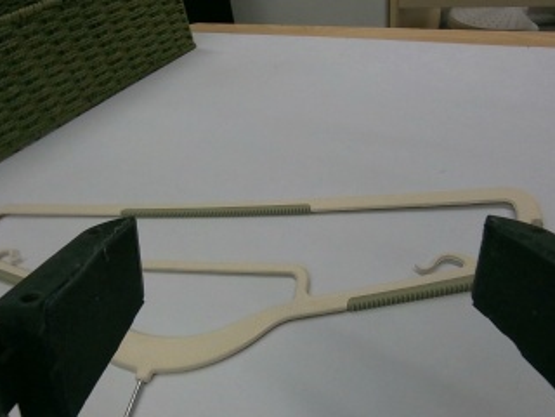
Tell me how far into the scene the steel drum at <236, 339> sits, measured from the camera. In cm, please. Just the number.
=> No steel drum in this image
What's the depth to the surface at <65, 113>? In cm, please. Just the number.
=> 43.4
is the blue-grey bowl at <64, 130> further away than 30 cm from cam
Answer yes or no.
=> No blue-grey bowl in this image
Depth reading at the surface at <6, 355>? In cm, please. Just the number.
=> 6.0
